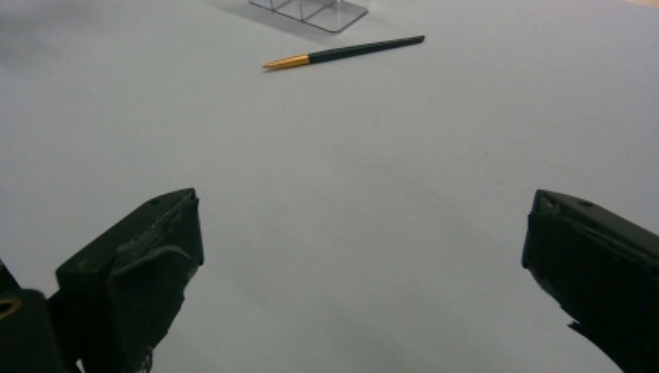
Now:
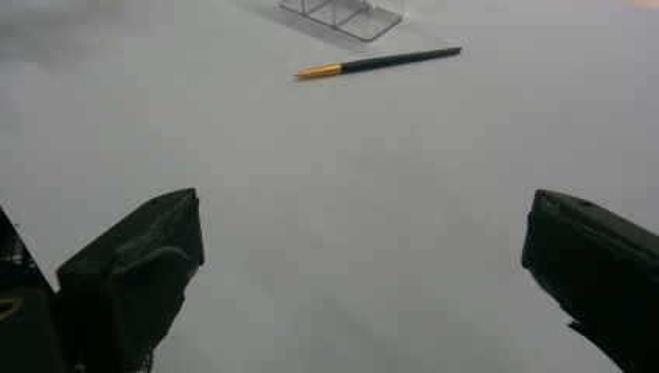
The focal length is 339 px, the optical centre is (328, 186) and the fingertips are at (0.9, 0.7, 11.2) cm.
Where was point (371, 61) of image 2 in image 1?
[338, 51]
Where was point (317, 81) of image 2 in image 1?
[286, 72]
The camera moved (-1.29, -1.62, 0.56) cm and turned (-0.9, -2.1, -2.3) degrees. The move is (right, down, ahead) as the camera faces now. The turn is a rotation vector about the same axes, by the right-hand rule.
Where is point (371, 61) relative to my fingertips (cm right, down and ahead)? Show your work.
Same point in image 1: (338, 51)
Lens distortion: small
With the camera's turn undone = (338, 51) rotated by (0.9, 2.1, 2.3) degrees = (356, 45)
Shift in y = 45 - 61 = -16 px
Pixels from centre = 45 - 186 = -141 px
Depth = (focal length · move down - pixels from centre · move ahead) / shift = (339 · (-1.62) - (-141) · 0.56) / (-16) = (-549.18 - (-78.96)) / (-16) = -470.22 / (-16) = 29.4 cm
Right of the camera = (x - centre x) · depth / focal length = (371 - 328) · 29.4 / 339 = 3.7 cm
Down from the camera = (y - centre y) · depth / focal length = (61 - 186) · 29.4 / 339 = -10.8 cm
Offset = (right, down, depth) - fingertips = (3.7, -10.8, 29.4) - (0.9, 0.7, 11.2) = (2.8, -11.5, 18.2) cm
Between the fingers? no
